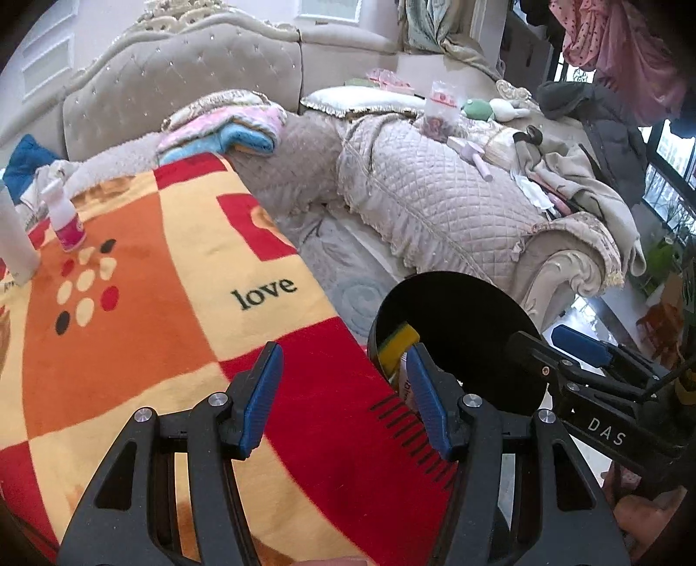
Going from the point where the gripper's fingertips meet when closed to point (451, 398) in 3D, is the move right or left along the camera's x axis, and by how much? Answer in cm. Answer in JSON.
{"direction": "right", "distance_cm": 3.7}

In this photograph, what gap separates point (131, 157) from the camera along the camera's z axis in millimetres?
713

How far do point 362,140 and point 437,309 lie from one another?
2.999 feet

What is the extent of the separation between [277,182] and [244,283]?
0.894 metres

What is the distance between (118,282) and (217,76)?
1382mm

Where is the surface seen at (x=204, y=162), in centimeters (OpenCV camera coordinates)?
(-26.4, -23.0, 41.7)

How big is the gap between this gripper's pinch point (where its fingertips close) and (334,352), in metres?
0.073

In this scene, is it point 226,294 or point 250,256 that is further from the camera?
point 250,256

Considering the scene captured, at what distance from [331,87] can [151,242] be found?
1.663 meters

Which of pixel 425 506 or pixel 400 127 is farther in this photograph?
pixel 400 127

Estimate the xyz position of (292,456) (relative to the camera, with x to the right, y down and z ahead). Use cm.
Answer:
(-3.2, 10.5, 13.9)

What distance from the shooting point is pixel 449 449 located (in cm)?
6.3

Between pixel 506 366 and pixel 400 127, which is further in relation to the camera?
pixel 400 127

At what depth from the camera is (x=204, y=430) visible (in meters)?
0.061

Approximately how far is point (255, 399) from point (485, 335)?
1.062 ft

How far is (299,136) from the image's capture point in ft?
3.122

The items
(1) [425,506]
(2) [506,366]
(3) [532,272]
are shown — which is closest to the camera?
(1) [425,506]

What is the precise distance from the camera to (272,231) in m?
0.293

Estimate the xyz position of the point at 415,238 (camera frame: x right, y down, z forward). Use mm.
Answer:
(233, -150, 853)

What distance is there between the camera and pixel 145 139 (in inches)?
34.38

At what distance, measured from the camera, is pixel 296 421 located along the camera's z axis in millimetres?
156

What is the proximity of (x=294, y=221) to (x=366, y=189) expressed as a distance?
34.5 cm

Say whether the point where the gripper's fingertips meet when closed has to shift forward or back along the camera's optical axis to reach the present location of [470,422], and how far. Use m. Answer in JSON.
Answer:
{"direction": "back", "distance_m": 0.061}

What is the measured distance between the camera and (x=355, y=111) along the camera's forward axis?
1.080 meters

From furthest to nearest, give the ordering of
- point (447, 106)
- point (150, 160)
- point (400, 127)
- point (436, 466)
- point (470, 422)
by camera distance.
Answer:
point (400, 127), point (447, 106), point (150, 160), point (436, 466), point (470, 422)

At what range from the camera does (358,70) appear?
1367 millimetres

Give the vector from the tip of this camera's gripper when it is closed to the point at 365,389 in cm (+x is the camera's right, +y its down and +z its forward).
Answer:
(1.5, 4.1, 5.3)
